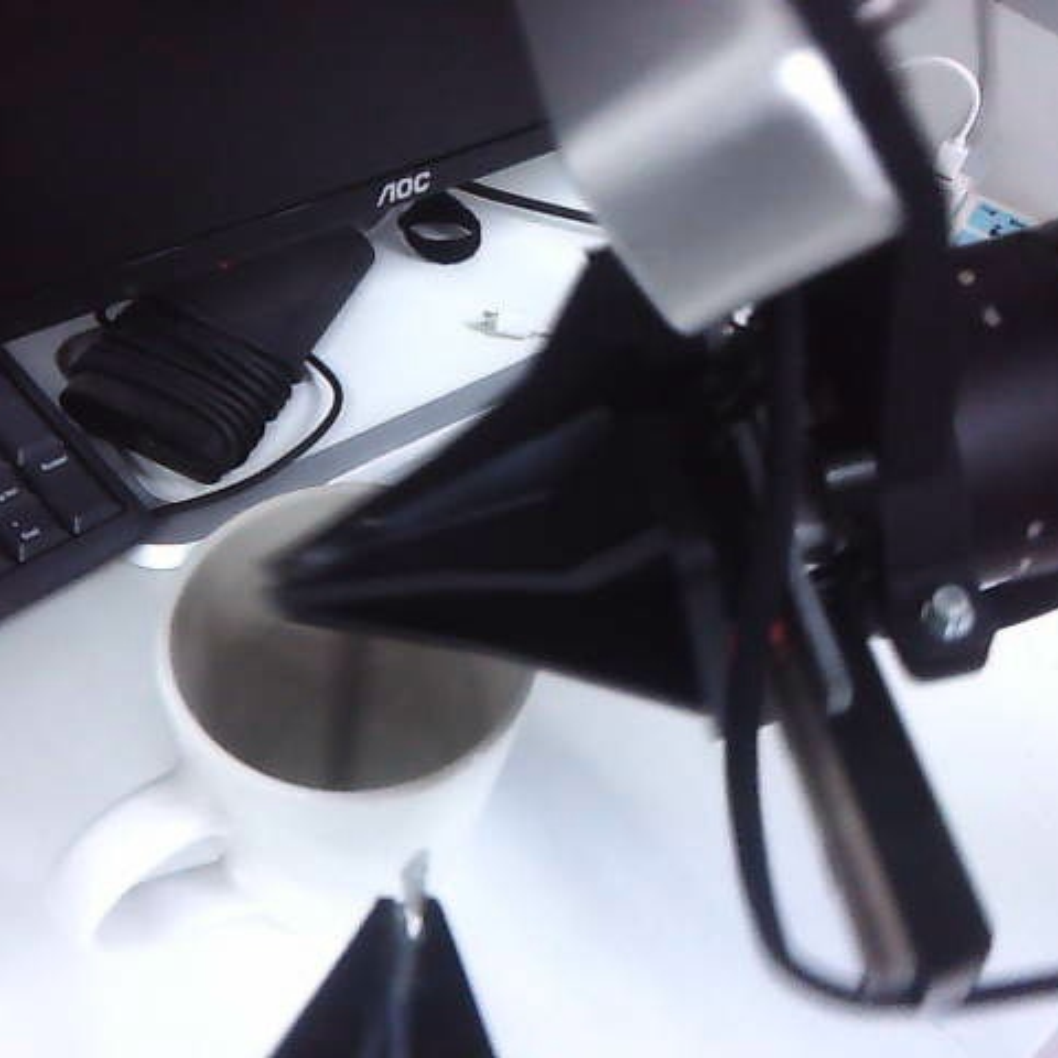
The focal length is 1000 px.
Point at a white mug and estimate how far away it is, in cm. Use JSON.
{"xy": [338, 721], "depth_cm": 28.1}
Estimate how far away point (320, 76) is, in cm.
31.7
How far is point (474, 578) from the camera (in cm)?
16.8
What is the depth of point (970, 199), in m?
0.648
